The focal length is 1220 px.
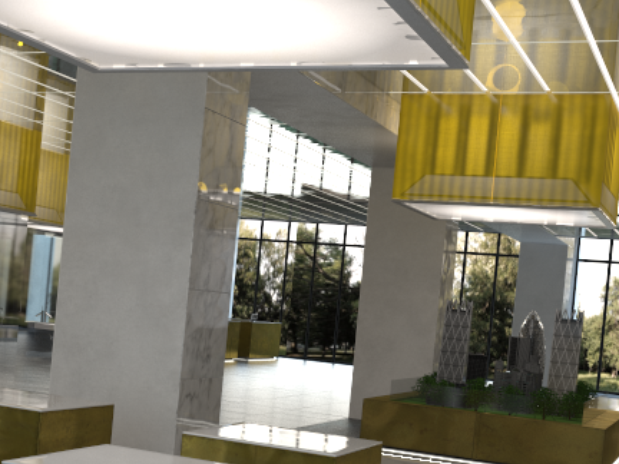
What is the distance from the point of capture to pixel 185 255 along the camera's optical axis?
1362cm

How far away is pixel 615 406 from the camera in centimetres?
4299

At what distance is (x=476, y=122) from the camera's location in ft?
68.5

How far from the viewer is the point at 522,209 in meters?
21.2

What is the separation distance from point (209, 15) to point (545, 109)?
42.7 feet

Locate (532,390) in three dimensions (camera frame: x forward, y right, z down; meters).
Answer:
(22.97, 3.72, 2.79)

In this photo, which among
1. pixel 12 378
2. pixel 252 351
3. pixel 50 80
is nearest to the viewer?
pixel 50 80

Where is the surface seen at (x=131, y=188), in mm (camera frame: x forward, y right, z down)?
(13865, -1985, -505)

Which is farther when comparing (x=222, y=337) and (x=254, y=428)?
(x=222, y=337)

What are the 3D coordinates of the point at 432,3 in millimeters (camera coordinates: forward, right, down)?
(8322, 728, -1440)

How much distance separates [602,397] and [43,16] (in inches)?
695

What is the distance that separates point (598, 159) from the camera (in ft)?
66.8

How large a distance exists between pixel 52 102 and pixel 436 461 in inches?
396

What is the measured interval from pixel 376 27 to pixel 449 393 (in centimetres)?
1356

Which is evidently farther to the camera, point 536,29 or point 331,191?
point 331,191

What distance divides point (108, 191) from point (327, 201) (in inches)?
1151

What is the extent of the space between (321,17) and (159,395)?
641cm

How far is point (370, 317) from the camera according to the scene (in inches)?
1068

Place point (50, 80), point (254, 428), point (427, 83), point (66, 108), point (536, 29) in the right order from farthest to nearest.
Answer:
point (66, 108) > point (50, 80) > point (427, 83) > point (536, 29) > point (254, 428)

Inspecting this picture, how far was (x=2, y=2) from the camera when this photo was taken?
319 inches

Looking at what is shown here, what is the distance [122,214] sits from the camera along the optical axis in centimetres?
1387

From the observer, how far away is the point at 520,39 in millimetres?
16844
